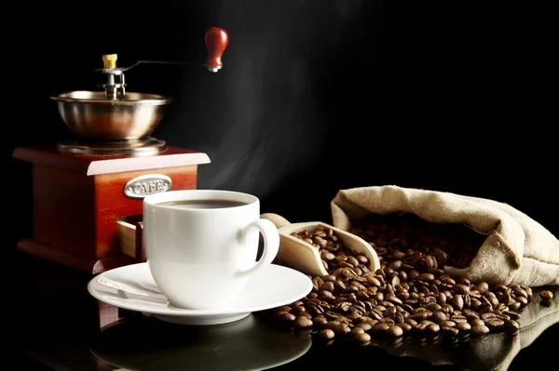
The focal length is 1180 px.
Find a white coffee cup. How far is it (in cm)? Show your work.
Location: (205, 245)
Edges: (144, 245), (279, 245)
Span in the image = 279 - 144 = 135 px
Actual span ~ 8.9 cm
Depth = focal length * actual span / span in the image = 1180 * 8.9 / 135 = 77.8 cm
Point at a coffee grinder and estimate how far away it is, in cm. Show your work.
Location: (106, 169)
Edges: (52, 260), (211, 28)
Span in the image = sqrt((211 - 52)**2 + (260 - 28)**2) = 281 px
Actual span ~ 22.4 cm
Depth = focal length * actual span / span in the image = 1180 * 22.4 / 281 = 94.1 cm
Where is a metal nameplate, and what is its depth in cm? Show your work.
Location: (147, 185)
Edges: (124, 191), (170, 180)
Span in the image = sqrt((170 - 124)**2 + (191 - 180)**2) = 47 px
Actual span ~ 3.8 cm
Depth = focal length * actual span / span in the image = 1180 * 3.8 / 47 = 95.4 cm
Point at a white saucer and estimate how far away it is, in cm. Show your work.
Location: (158, 306)
Edges: (89, 293), (311, 289)
Span in the image = sqrt((311 - 89)**2 + (293 - 289)**2) = 222 px
Actual span ~ 15.3 cm
Depth = focal length * actual span / span in the image = 1180 * 15.3 / 222 = 81.3 cm
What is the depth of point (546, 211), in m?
1.221
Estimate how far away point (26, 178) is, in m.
1.037
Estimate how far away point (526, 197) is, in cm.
123.2
